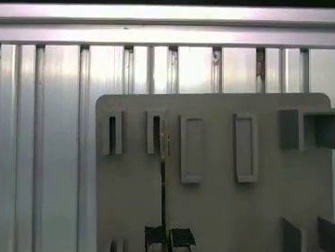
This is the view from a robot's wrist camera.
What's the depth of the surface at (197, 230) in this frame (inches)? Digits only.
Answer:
12.9
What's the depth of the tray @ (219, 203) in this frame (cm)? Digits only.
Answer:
32.8
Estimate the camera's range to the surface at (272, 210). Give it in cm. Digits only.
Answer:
33.1
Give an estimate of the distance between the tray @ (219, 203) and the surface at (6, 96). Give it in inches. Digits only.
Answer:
8.3
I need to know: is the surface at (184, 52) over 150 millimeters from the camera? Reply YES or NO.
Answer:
YES
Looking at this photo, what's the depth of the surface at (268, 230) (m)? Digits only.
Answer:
0.331
